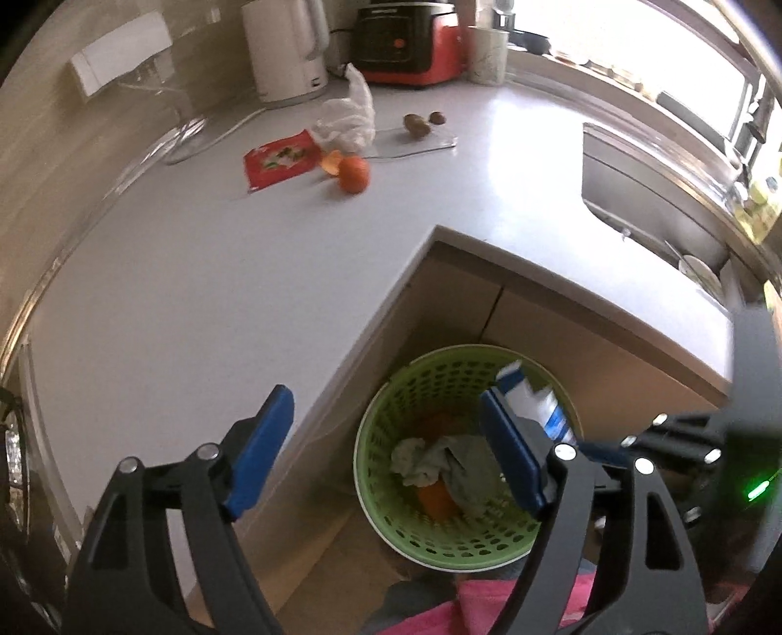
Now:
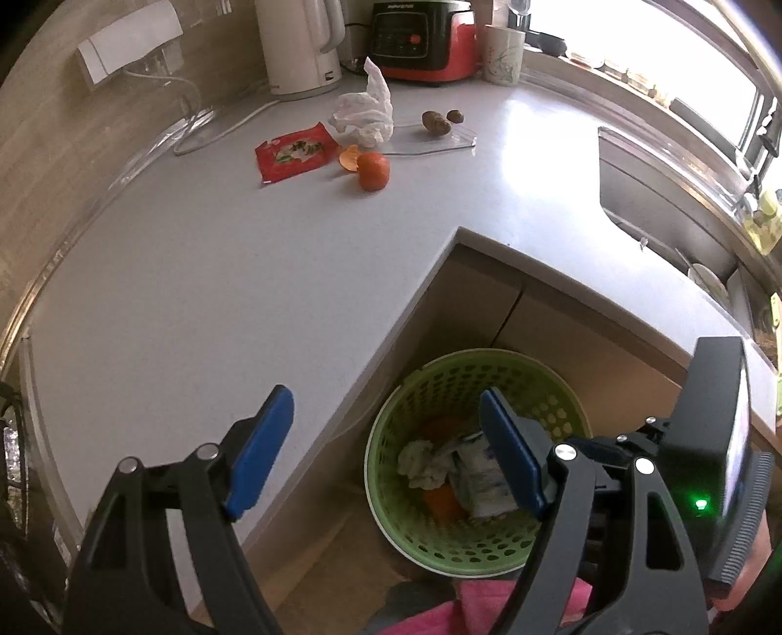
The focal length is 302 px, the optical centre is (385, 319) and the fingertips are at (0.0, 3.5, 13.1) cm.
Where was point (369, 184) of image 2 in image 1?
[350, 187]
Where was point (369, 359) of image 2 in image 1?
[344, 358]
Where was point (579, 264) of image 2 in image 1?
[561, 258]
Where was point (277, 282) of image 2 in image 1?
[263, 285]
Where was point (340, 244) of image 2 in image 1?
[322, 246]
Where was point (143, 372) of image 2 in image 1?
[139, 376]
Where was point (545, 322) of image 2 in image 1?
[529, 317]
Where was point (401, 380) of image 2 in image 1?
[388, 378]
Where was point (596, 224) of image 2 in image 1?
[578, 218]
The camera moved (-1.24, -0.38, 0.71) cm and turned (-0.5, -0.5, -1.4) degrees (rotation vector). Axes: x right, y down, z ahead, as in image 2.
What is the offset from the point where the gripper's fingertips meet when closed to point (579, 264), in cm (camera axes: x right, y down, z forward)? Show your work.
Same point in image 1: (561, 258)
Lens distortion: too large to triangulate
Depth ≈ 20.8 cm
Right of the camera ≈ 16.0 cm
Down from the camera ≈ -4.5 cm
Offset = (right, down, depth) − fingertips = (16.0, -4.5, 20.8) − (0.0, 3.5, 13.1) = (16.0, -8.0, 7.7) cm
Between the fingers? no
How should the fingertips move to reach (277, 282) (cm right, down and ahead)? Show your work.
Same point in image 1: (263, 285)
Lens distortion: too large to triangulate
Depth ≈ 21.4 cm
Right of the camera ≈ -8.0 cm
Down from the camera ≈ -2.7 cm
Offset = (right, down, depth) − fingertips = (-8.0, -2.7, 21.4) − (0.0, 3.5, 13.1) = (-8.0, -6.2, 8.3) cm
Between the fingers? no
